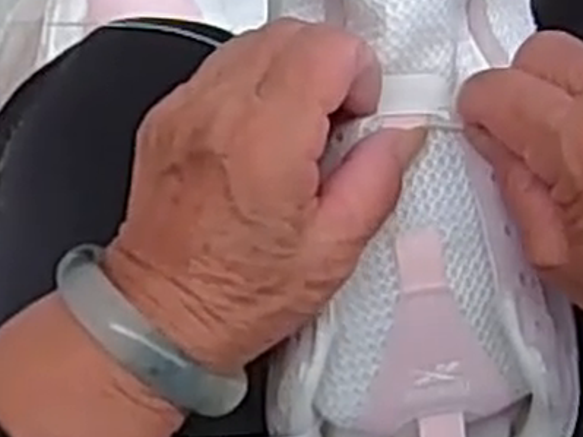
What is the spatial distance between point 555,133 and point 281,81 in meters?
0.08

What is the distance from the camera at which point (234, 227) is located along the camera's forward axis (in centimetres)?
30.9

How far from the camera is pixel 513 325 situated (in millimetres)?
350

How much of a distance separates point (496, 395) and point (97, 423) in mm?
133

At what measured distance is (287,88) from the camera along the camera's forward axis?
1.010ft

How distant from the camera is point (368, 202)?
1.093 feet

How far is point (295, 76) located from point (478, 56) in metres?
0.09

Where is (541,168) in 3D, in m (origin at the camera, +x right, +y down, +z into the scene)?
(0.072, -0.014, 0.304)

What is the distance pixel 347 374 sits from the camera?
0.36 meters

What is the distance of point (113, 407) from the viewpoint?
0.31m

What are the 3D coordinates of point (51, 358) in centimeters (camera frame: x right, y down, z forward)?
(-6.4, 3.8, 31.3)

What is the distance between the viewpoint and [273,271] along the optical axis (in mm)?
315

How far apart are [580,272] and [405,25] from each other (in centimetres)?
9.9

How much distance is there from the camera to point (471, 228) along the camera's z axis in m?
0.36

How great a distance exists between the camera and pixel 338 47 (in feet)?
1.03

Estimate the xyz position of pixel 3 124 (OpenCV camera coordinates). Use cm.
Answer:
(-10.9, -3.7, 43.3)
